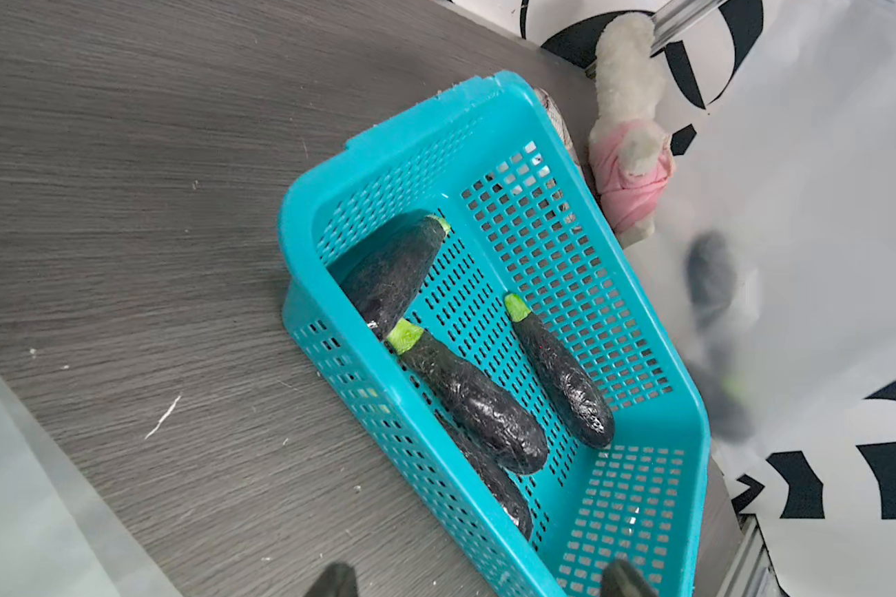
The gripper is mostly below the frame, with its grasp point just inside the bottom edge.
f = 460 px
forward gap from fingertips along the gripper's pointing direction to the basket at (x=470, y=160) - 331 mm
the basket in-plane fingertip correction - left: 1 mm, up: 31 mm
